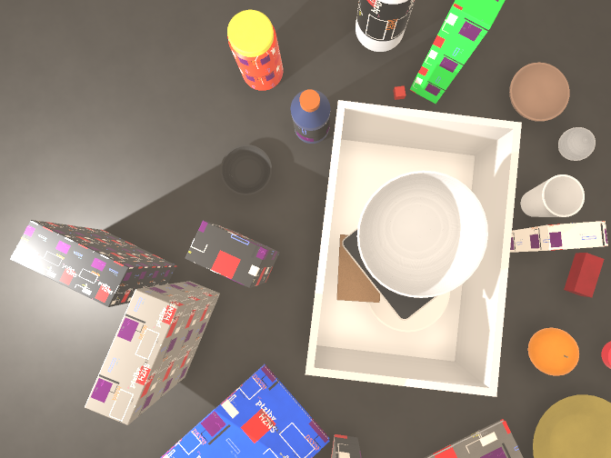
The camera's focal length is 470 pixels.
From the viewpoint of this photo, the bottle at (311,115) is 27.8 inches away.
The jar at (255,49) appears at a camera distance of 26.9 inches.
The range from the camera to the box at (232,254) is 25.0 inches.
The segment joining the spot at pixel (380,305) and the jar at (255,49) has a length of 17.7 inches.
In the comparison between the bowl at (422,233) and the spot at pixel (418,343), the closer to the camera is the bowl at (422,233).
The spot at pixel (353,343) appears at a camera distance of 31.1 inches.
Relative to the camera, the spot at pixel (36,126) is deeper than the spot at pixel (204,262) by 8.0 inches.
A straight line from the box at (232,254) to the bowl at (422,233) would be 10.8 inches long.
